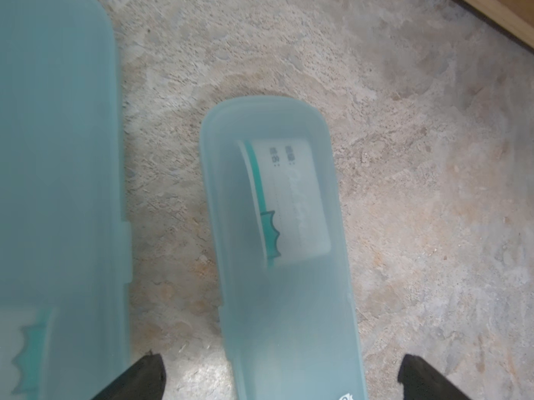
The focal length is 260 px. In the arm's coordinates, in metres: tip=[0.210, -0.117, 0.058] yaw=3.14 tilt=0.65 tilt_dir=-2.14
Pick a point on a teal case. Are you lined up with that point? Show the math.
Teal case: at (286, 312)
Going straight down, the gripper lands at: (258, 332)
Error right in the image: about 0.015 m
Error up in the image: about 0.007 m
Image right, in the arm's axes = (cos(yaw), sin(yaw)) = (cos(3.14), sin(3.14)) = (-1.000, 0.002)
Image up, in the arm's axes = (-sin(yaw), cos(yaw)) = (-0.002, -1.000)
Move = error right * image right + error up * image up = 0.015 * (-1.000, 0.002) + 0.007 * (-0.002, -1.000) = (-0.015, -0.007) m
Target = tip + move = (0.210, -0.117) + (-0.015, -0.007) = (0.195, -0.124) m
Length of the move = sqrt((-0.015)^2 + (-0.007)^2) = 0.017 m
Lined up (within 0.02 m)? 0.017 < 0.02, so yes
